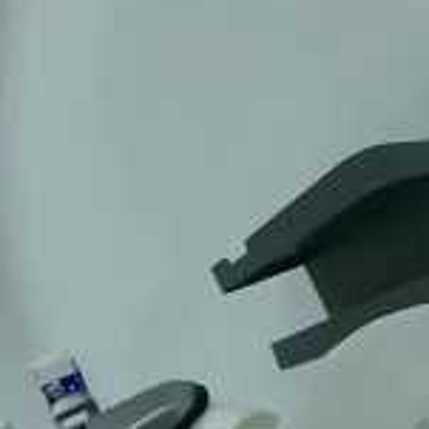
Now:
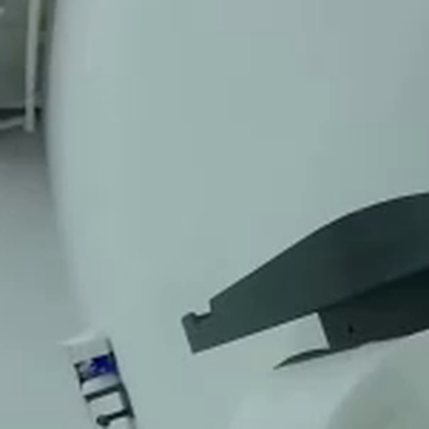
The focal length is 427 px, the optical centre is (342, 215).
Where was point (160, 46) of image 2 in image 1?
[134, 69]
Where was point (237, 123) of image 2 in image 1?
[221, 128]
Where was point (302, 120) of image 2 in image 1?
[282, 120]
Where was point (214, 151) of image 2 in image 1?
[198, 154]
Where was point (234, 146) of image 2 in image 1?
[219, 147]
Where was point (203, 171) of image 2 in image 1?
[186, 172]
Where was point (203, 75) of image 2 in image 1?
[184, 91]
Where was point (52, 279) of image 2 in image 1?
out of view
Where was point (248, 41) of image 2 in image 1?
[230, 62]
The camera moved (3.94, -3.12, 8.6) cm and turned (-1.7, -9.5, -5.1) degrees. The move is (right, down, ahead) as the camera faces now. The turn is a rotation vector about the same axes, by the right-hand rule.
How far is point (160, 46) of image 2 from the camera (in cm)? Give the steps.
Match in image 1: (134, 69)
Lens distortion: too large to triangulate
Estimated depth ≈ 42.2 cm
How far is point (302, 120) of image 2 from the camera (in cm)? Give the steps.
Match in image 1: (282, 120)
Lens distortion: small
With the camera's turn undone = (282, 120) rotated by (1.7, 9.5, 5.1) degrees = (362, 106)
Disparity in x = 362 − 302 = 60 px
Pixels from centre = 362 − 342 = 20 px
Depth = (focal length × move right − pixels from centre × move ahead) ÷ disparity = (427 × 3.94 − 20 × 8.6) ÷ 60 = (1682.38 − 172) ÷ 60 = 1510.38 ÷ 60 = 25.2 cm
